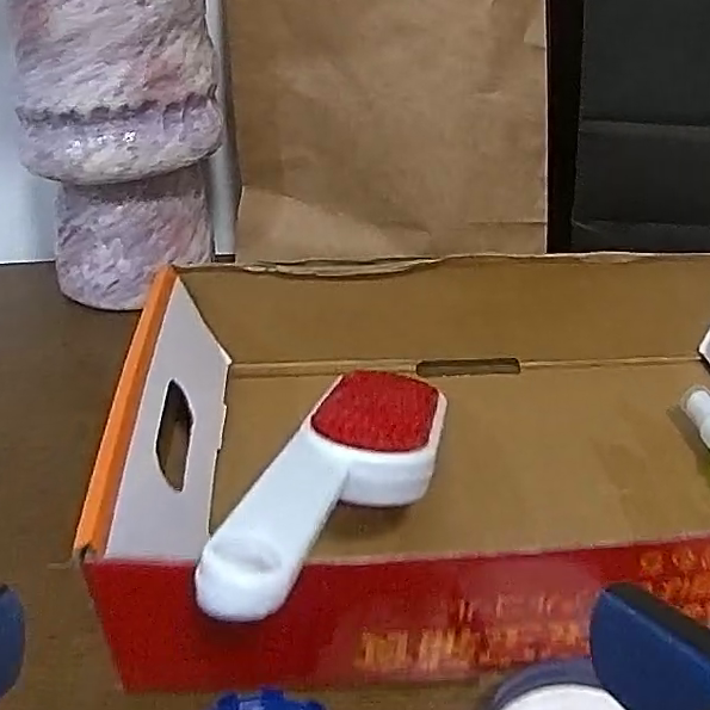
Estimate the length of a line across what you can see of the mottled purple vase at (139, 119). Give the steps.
Physical size ~ 12.3 cm
Edges: (22, 133), (220, 110)
Size in the image = sqrt((220 - 22)**2 + (133 - 110)**2) = 199 px
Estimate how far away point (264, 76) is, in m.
0.557
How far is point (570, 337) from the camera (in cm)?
48.7
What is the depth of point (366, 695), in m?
0.305
